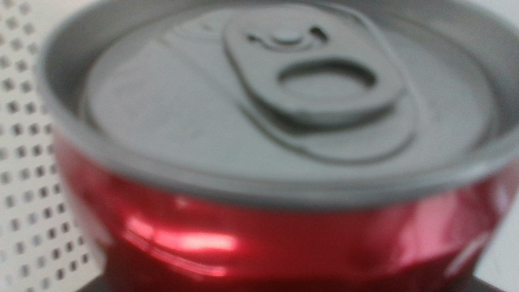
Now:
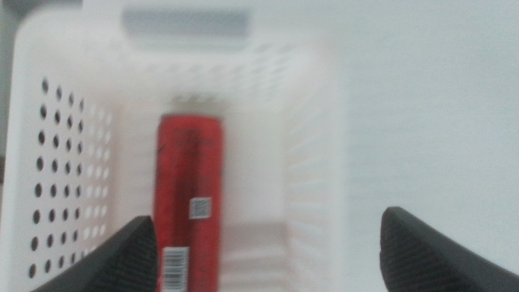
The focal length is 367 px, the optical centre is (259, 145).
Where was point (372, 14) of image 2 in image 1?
out of view
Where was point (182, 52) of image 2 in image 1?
out of view
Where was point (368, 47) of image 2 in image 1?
out of view
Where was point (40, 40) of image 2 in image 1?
out of view
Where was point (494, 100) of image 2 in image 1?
out of view
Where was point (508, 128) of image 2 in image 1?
out of view
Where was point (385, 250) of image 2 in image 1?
on the gripper
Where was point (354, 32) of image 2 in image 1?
out of view
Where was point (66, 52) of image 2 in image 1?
out of view
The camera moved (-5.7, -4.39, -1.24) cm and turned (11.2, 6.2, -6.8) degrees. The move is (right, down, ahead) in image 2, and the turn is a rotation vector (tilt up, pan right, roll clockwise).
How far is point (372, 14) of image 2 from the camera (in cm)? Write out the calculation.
Same point in image 1: out of view, so can't triangulate
Estimated depth ≈ 38.5 cm
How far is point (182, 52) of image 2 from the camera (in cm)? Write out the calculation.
Same point in image 1: out of view, so can't triangulate
Estimated depth ≈ 24.8 cm
